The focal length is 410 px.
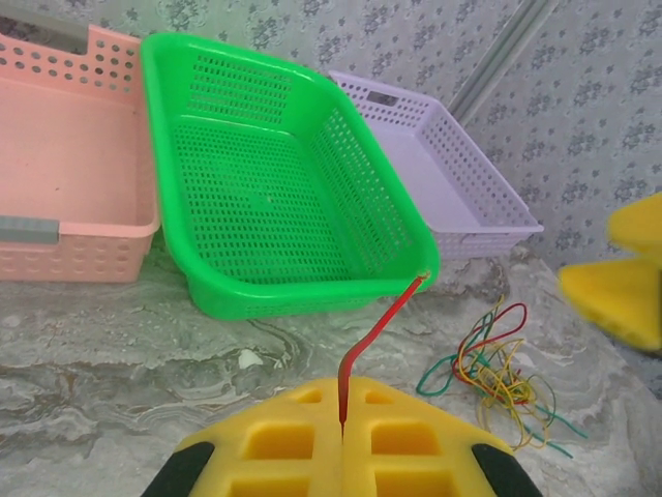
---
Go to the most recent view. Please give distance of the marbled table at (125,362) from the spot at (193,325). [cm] 6.2
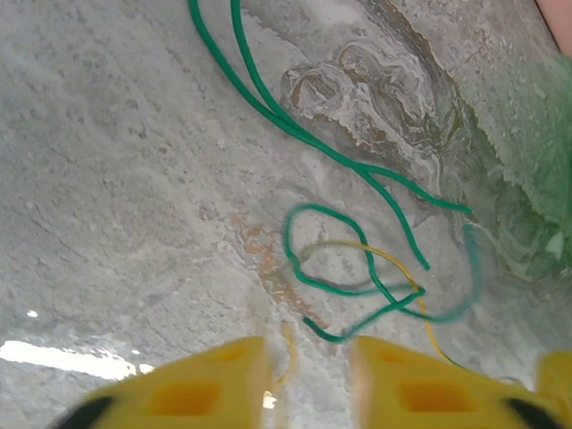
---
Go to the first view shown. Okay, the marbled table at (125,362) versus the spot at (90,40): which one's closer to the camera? marbled table at (125,362)
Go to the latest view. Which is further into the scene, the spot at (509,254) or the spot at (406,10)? spot at (509,254)
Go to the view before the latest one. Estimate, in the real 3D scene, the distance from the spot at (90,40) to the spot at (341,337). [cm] 42.0
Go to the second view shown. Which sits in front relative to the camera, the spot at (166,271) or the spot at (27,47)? spot at (27,47)
